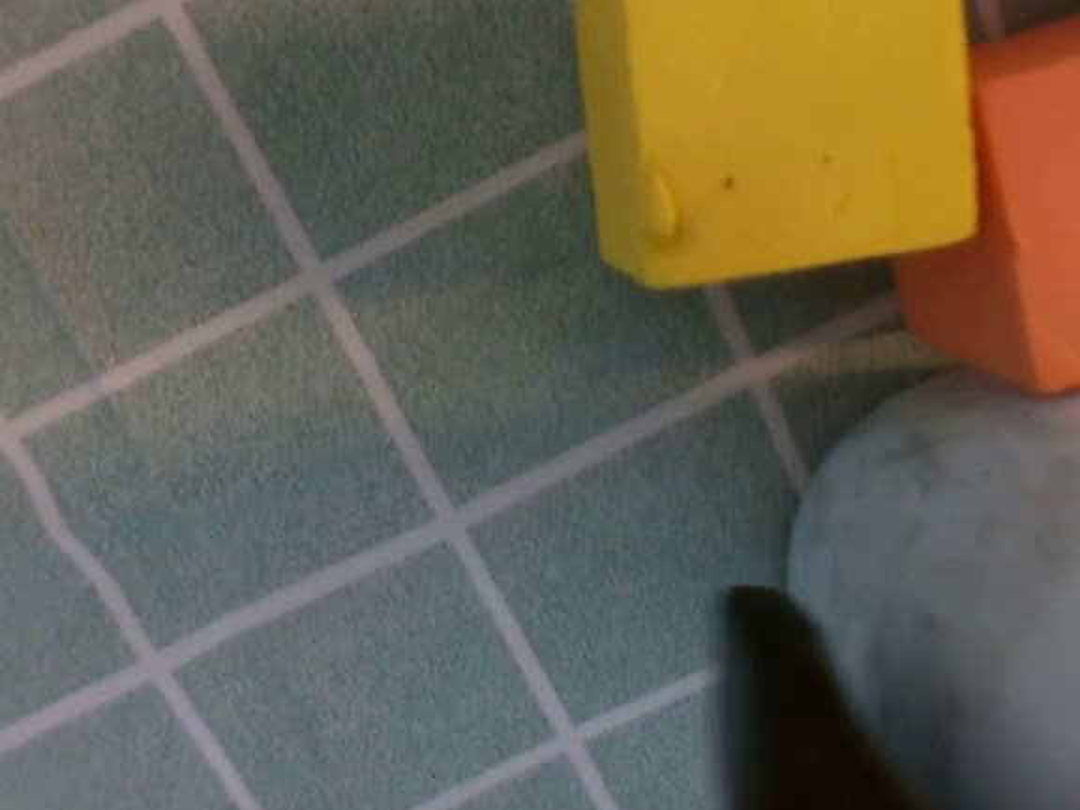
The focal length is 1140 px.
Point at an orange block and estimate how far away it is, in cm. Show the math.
Position in the image: (1007, 224)
Edge pixels: (986, 44), (986, 370)
Span in pixels = 370 - 44 = 326 px
Actual span ≈ 3.6 cm
Depth = focal length * actual span / span in pixels = 1140 * 3.6 / 326 = 12.6 cm
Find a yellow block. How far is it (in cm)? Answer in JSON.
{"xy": [779, 98], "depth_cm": 11.7}
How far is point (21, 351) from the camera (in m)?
0.153
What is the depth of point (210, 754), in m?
0.166
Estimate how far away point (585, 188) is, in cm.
15.3
